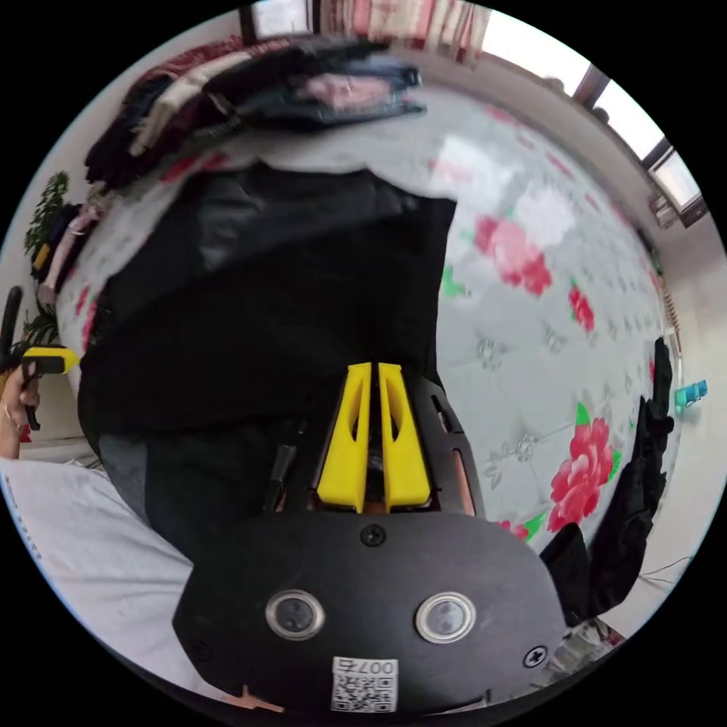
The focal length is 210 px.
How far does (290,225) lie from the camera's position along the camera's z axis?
194mm

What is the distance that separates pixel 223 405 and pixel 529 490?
0.338 meters

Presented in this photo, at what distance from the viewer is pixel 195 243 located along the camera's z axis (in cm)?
18.1

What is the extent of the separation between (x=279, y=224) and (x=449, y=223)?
199 millimetres

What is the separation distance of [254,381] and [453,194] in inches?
13.71

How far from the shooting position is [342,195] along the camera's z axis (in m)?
0.208

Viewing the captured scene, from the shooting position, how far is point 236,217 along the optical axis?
191 millimetres

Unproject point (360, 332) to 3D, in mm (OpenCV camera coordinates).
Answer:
(-4, -32, 177)

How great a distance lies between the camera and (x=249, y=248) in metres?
0.185

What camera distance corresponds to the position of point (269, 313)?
177 mm

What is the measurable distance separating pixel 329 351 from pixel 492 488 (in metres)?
0.215

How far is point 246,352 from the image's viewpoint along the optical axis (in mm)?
171

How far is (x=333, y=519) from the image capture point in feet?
0.155

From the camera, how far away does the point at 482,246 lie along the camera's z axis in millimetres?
214

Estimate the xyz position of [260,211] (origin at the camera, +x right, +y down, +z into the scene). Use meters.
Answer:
(-0.127, -0.192, 0.195)

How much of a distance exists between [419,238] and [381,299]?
0.087 m

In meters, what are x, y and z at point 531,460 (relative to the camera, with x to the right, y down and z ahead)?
(0.190, 0.102, 0.183)

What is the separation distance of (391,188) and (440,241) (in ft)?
0.363
